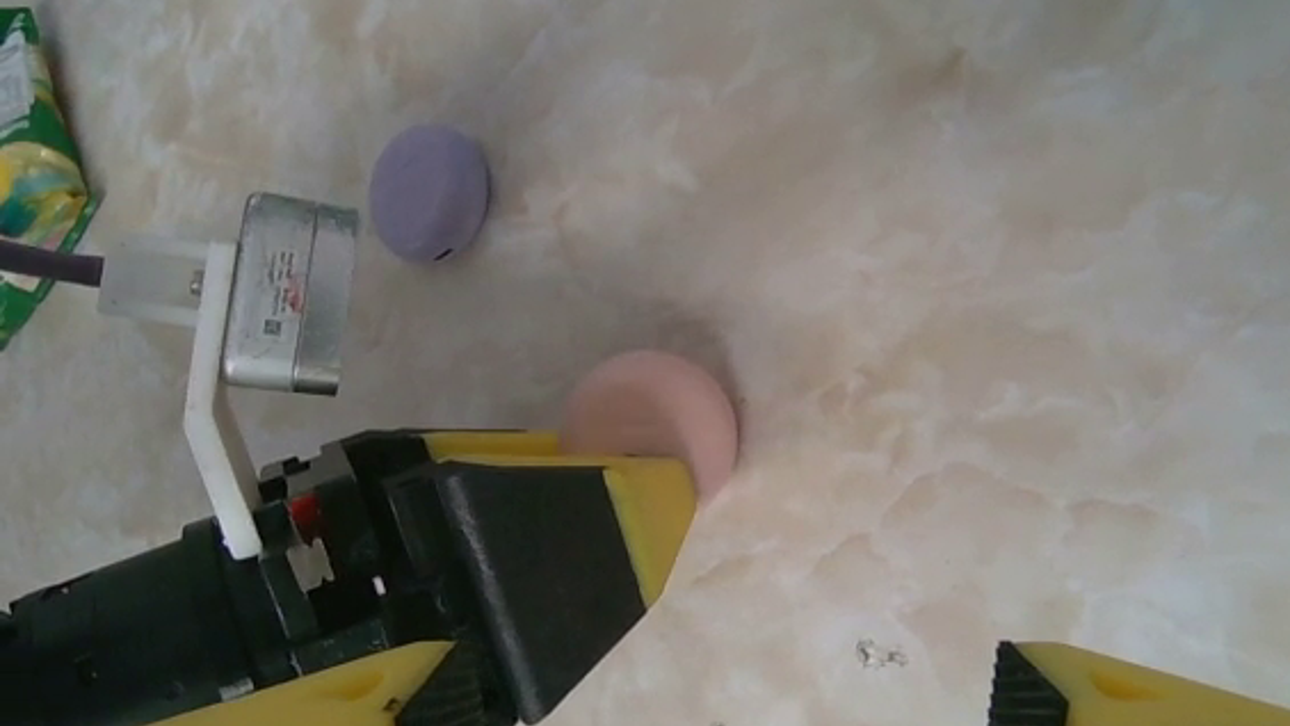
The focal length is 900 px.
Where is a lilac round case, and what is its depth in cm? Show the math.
Location: (430, 192)
Endpoints: (430, 124), (430, 263)
Apparent size = 263 - 124 = 139 px
True size ≈ 4.8 cm
Distance from the camera = focal length · true size / apparent size = 900 · 4.8 / 139 = 31.1 cm
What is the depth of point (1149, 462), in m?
0.203
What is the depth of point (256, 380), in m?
0.185
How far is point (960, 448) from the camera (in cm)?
22.6
